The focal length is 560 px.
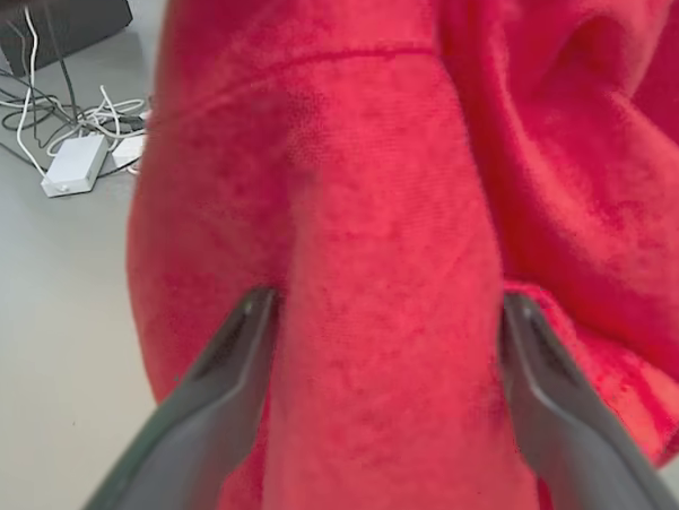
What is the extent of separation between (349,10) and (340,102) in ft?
0.05

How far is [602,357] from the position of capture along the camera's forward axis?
109 mm

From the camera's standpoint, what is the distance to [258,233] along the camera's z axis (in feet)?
0.34

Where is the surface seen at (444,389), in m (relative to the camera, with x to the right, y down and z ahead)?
(0.018, 0.024, 0.095)

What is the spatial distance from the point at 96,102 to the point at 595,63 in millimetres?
1725

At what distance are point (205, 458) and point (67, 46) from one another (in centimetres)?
218.9

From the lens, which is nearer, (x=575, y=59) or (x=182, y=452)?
(x=182, y=452)

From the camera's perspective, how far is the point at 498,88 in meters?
0.10

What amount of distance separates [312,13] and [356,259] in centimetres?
4.0

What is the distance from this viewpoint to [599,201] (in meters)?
0.10

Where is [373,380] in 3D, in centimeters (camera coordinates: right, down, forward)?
(0.6, 2.2, 9.4)

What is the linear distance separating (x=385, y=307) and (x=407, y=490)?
0.03 metres

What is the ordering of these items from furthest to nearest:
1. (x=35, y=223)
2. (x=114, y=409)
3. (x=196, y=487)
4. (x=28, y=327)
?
(x=35, y=223), (x=28, y=327), (x=114, y=409), (x=196, y=487)

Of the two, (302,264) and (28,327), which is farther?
(28,327)

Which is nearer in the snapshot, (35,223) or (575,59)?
(575,59)

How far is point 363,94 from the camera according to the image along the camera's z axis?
0.09 m

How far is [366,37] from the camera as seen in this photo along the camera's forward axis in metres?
0.09

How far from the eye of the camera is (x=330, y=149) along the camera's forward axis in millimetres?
92

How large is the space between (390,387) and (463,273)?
0.077 ft

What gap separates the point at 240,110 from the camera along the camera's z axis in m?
0.10

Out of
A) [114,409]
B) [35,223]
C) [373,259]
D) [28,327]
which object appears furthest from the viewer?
[35,223]

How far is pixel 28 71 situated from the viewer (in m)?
1.69

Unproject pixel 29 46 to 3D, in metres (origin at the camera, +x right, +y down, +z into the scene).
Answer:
(-0.898, -0.604, 1.690)
